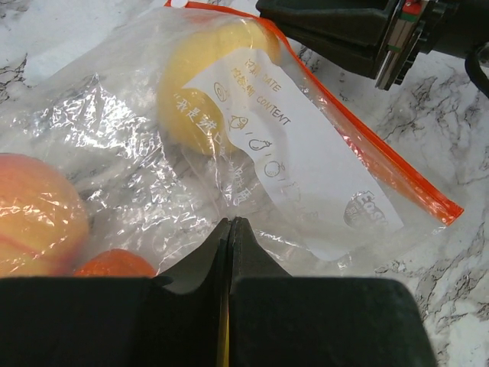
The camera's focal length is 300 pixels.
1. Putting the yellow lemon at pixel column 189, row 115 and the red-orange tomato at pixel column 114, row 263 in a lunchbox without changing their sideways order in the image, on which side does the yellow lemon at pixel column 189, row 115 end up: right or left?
Right.
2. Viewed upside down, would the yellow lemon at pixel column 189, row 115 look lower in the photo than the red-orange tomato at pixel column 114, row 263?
Yes.
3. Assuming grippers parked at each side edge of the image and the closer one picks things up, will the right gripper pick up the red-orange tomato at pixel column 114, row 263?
No.
